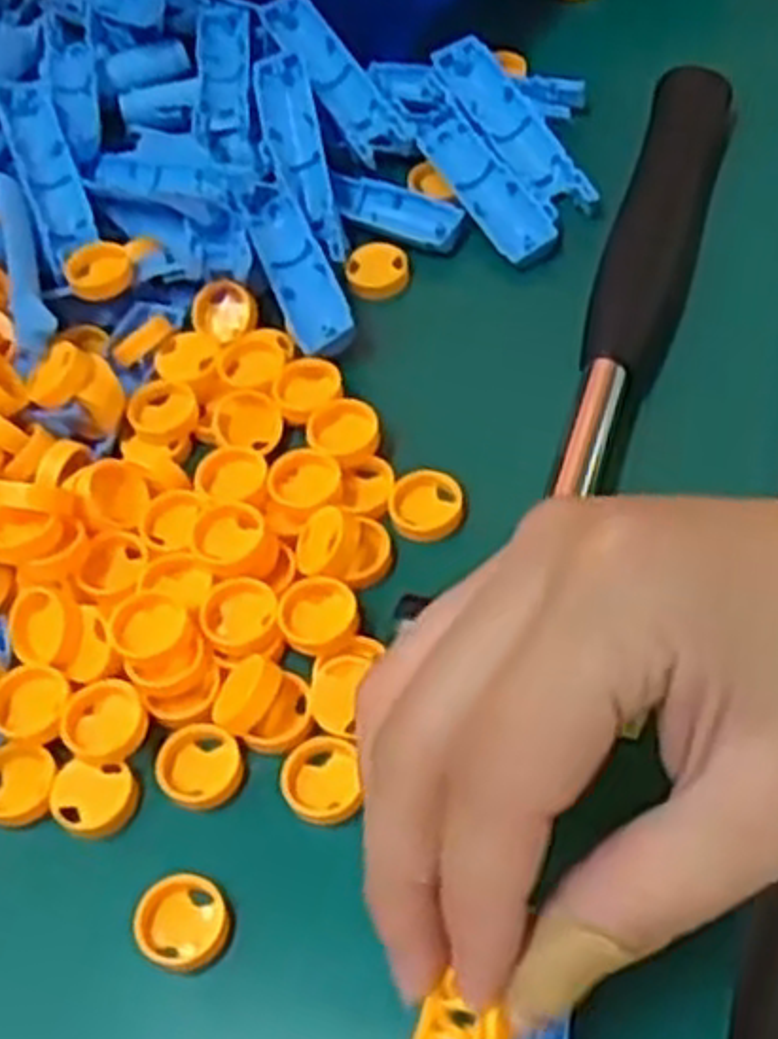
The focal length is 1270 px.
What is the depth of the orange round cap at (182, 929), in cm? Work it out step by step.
Edge pixels: (131, 923), (234, 923)
Real size ~ 2.3 cm
Size in pixels = 234 - 131 = 103 px
Depth = focal length * real size / size in pixels = 1270 * 2.3 / 103 = 28.4 cm
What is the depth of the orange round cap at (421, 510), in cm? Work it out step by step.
Edge pixels: (388, 507), (465, 507)
Real size ~ 2.1 cm
Size in pixels = 465 - 388 = 77 px
Depth = focal length * real size / size in pixels = 1270 * 2.1 / 77 = 34.6 cm
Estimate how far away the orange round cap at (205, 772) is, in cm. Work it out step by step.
Edge pixels: (154, 767), (245, 767)
Real size ~ 2.2 cm
Size in pixels = 245 - 154 = 91 px
Depth = focal length * real size / size in pixels = 1270 * 2.2 / 91 = 30.7 cm
